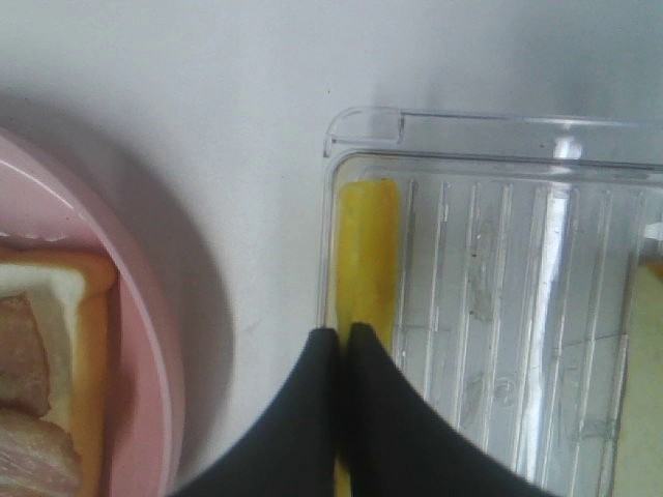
[INFO] closer: pixel <195, 328> or pixel <155, 313>: Pixel <155, 313>
[INFO] distance camera to pixel <444, 373>: 197 mm
[INFO] pixel <131, 107> depth estimate: 195 mm
[INFO] true distance pixel <430, 250> to pixel <131, 107>: 124 mm
